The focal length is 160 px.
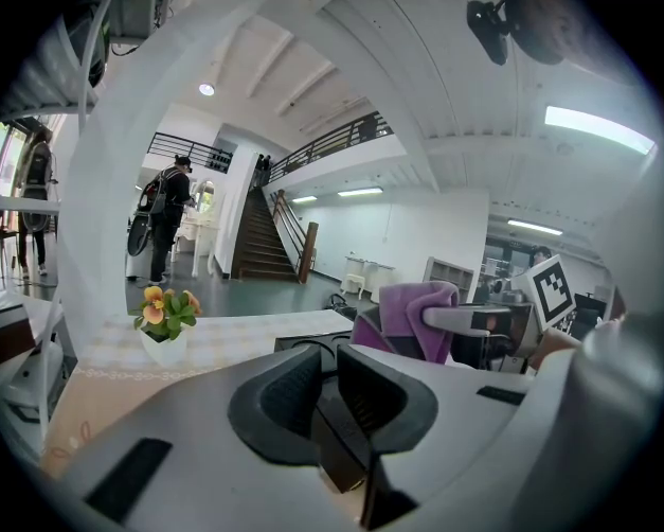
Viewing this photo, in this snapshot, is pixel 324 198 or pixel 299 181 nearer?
pixel 299 181

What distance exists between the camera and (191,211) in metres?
1.94

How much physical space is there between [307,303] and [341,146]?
336.4cm

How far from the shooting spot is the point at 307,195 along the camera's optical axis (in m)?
4.45

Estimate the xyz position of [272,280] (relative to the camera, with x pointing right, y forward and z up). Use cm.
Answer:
(-109.2, 283.0, -26.4)

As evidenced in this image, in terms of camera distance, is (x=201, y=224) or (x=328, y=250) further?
(x=328, y=250)

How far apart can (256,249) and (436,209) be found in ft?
11.95

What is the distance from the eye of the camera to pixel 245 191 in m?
2.13

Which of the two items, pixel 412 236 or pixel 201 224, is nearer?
pixel 201 224

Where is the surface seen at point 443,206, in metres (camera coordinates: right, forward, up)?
(2.094, 2.575, 1.130)

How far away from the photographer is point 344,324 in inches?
23.83

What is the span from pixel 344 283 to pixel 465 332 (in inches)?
126.41

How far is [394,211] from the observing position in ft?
10.56

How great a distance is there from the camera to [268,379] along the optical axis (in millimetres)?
60

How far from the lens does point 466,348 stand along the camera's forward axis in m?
0.16

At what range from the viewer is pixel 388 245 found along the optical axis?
3.24 meters

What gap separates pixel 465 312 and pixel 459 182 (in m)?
3.44
